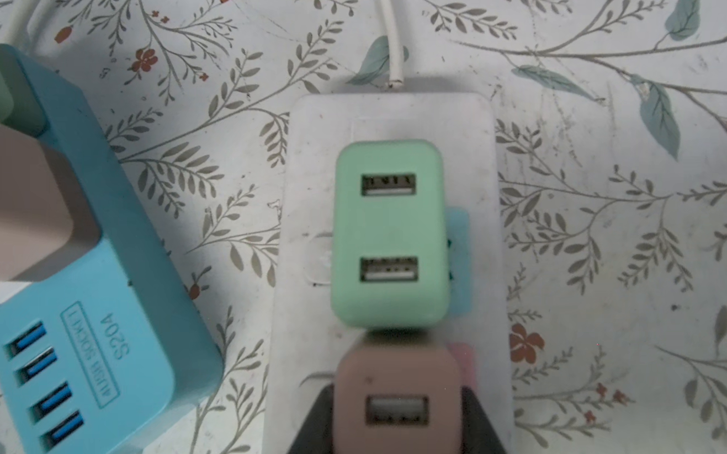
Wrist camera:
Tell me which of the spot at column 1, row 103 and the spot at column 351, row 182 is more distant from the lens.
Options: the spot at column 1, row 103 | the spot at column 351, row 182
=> the spot at column 1, row 103
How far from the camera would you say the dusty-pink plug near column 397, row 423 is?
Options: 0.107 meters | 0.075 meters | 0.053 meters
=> 0.075 meters
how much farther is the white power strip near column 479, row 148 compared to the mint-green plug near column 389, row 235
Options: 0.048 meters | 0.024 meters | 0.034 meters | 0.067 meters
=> 0.048 meters
